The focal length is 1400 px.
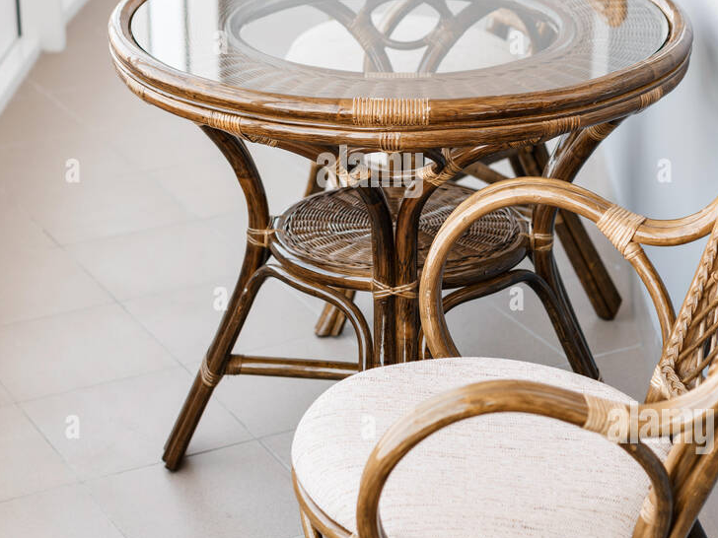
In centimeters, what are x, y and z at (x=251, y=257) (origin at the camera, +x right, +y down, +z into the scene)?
(-18, -2, 239)

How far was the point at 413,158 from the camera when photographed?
7.43ft

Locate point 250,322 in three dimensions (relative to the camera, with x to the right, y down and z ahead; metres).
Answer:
(-0.23, 0.11, 2.96)

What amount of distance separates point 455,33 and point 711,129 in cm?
54

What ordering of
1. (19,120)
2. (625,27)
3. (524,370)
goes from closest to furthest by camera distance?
(524,370) → (625,27) → (19,120)

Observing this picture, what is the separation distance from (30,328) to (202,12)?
911 mm

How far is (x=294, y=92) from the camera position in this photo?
1.98 meters

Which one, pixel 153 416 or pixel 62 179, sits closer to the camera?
pixel 153 416

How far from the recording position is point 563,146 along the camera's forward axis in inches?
93.0

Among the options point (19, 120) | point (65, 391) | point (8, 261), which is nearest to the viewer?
point (65, 391)

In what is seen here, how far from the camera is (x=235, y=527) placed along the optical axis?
233 centimetres

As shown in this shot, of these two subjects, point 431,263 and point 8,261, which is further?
point 8,261

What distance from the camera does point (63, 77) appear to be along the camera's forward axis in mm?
4313

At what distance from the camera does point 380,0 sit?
243 cm

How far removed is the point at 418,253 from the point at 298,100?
474 millimetres

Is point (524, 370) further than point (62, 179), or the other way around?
point (62, 179)

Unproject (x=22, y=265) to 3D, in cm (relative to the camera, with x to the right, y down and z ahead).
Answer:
(-76, -1, 319)

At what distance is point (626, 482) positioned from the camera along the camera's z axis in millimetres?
1609

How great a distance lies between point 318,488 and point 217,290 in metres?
1.47

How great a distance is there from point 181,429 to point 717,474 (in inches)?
45.9

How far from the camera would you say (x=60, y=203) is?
351cm

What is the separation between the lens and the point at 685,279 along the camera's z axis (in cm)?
272

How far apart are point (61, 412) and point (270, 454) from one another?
1.37 ft
